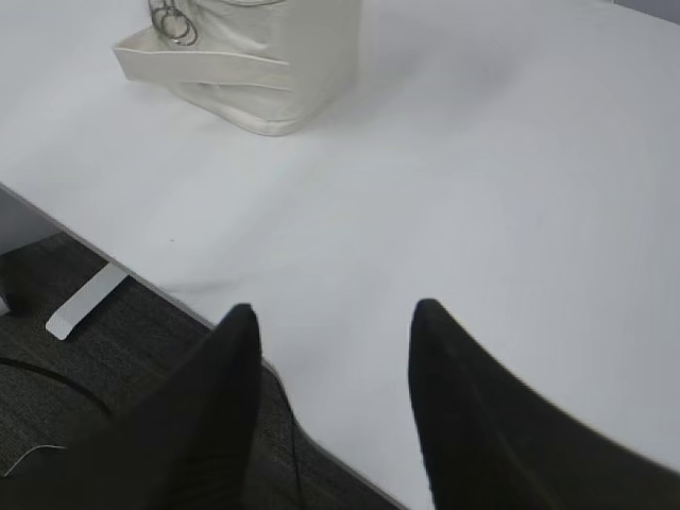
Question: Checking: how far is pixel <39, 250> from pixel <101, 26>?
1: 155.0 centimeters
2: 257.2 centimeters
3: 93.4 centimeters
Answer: 3

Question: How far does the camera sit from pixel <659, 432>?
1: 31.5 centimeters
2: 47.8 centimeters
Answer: 1

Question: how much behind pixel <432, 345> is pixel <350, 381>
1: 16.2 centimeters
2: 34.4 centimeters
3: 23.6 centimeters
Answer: 3

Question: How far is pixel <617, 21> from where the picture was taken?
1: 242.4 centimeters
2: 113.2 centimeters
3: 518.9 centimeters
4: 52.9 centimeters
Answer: 4

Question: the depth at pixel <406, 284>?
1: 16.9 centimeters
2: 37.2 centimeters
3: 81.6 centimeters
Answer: 2

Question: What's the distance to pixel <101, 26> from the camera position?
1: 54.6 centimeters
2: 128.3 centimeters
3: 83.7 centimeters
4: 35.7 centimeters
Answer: 1

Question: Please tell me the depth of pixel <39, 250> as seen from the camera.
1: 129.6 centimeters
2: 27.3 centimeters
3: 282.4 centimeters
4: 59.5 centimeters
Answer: 1

